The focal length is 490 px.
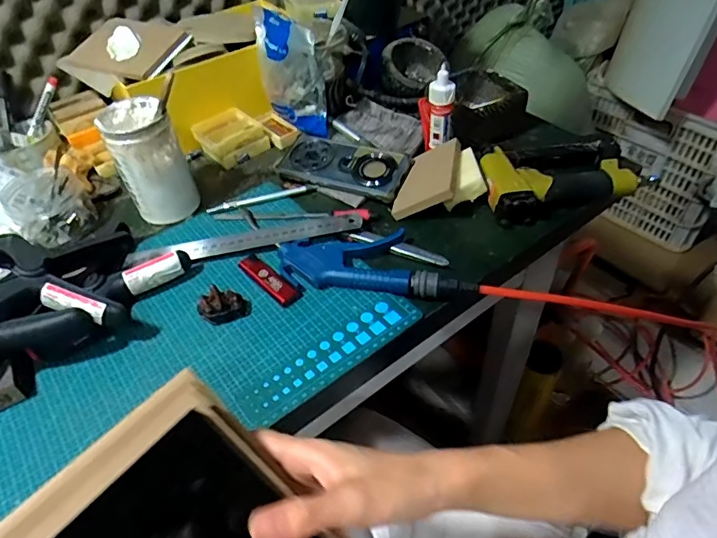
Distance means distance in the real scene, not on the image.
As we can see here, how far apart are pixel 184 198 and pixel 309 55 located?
0.765ft

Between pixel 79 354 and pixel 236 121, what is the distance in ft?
1.261

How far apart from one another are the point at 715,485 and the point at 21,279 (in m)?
0.540

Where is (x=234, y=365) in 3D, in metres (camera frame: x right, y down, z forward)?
(-0.115, 0.090, 0.463)

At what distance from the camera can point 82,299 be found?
17.83 inches

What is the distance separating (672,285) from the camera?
1258 millimetres

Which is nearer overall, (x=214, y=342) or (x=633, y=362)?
(x=214, y=342)

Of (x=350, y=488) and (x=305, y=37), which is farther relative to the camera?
(x=305, y=37)

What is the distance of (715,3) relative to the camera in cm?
128.7

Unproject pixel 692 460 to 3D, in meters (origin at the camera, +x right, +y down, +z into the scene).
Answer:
(0.234, 0.134, 0.338)

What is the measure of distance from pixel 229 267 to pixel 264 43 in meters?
0.318

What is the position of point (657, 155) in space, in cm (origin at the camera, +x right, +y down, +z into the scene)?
(81.3, -30.9, 131.3)

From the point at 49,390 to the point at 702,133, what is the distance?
141.7cm

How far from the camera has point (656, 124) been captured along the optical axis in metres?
1.243

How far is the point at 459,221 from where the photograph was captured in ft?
1.910

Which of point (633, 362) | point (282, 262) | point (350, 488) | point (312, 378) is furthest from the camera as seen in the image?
point (633, 362)

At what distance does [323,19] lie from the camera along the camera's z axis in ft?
2.307

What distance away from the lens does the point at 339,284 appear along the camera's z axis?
51.3 cm

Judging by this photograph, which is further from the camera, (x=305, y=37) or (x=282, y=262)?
(x=305, y=37)

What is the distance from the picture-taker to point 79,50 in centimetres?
66.7

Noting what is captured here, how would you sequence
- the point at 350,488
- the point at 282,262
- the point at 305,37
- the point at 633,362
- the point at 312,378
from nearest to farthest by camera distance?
the point at 350,488
the point at 312,378
the point at 282,262
the point at 305,37
the point at 633,362

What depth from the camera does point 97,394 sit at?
1.478ft
